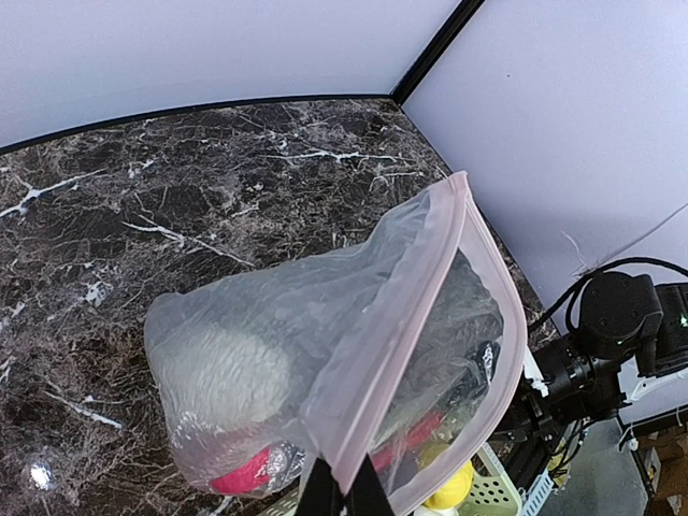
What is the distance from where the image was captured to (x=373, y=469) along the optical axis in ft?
0.243

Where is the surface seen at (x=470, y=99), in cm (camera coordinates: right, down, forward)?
(30.8, -36.4, 74.6)

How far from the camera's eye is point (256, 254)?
450 mm

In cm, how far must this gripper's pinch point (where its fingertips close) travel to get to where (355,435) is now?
2.0

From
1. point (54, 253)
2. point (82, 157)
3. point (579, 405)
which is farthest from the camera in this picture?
point (579, 405)

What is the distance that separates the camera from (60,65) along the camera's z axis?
0.330 metres

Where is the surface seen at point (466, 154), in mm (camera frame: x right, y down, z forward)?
(306, -246, 800)

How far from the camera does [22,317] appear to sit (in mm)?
282

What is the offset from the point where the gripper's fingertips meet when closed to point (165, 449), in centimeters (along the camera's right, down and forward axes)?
(-16.5, 12.8, 20.4)

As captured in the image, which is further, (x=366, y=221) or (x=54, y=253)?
(x=366, y=221)

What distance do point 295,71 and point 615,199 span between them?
2.177 feet

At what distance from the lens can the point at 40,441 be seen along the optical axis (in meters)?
0.240

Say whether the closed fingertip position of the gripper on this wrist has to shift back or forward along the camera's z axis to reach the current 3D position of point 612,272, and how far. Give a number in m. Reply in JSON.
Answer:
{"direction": "forward", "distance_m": 0.148}

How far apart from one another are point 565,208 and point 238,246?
2.107 ft

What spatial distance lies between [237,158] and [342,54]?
319mm

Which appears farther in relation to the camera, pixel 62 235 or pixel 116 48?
pixel 116 48

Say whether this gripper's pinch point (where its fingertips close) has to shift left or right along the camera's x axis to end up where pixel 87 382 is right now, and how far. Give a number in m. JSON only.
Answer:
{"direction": "left", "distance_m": 0.244}

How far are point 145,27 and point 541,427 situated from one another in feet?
2.069

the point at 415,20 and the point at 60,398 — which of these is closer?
the point at 60,398

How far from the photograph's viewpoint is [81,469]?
0.248 meters

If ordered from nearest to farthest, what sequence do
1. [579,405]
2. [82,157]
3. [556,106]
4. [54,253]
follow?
[54,253] → [82,157] → [579,405] → [556,106]

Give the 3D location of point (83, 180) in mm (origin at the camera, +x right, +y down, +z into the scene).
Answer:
(-316, -100, 383)

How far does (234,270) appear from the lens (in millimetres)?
426

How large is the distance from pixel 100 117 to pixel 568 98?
2.715 ft

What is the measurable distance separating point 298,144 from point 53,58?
0.399 metres

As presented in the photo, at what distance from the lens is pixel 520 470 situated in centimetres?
46.0

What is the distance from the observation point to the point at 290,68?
0.600m
